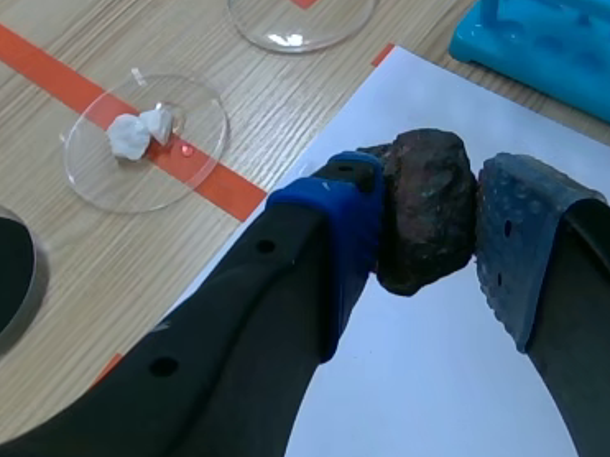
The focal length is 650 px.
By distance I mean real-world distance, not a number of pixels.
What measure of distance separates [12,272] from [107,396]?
0.282 m

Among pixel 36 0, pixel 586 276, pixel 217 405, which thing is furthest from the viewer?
pixel 36 0

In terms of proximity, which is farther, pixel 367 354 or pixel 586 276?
pixel 367 354

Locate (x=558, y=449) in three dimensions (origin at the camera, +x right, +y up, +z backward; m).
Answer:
(0.101, -0.088, -0.257)

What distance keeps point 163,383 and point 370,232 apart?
6.5cm

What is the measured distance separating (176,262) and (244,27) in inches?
6.03

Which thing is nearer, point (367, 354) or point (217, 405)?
point (217, 405)

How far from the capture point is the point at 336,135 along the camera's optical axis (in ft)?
1.119

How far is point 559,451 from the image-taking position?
0.256 meters

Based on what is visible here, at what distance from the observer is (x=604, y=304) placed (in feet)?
0.309

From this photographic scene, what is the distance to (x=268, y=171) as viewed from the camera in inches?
13.31

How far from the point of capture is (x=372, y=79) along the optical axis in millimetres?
353

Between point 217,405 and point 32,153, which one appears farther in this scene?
point 32,153

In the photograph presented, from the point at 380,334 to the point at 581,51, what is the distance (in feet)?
0.592

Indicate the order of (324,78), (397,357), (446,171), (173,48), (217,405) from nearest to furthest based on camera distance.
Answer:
(217,405)
(446,171)
(397,357)
(324,78)
(173,48)

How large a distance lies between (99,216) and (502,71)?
225 mm

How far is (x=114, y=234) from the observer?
13.26 inches

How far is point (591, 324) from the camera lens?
3.89 inches

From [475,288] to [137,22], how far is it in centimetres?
26.5

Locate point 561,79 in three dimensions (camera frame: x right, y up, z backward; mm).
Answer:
(131, 76, -315)

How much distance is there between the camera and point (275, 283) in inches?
3.68

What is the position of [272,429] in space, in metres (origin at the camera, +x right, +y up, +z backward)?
(-0.005, -0.030, -0.099)

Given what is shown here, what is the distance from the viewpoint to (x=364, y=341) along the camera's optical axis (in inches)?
11.43
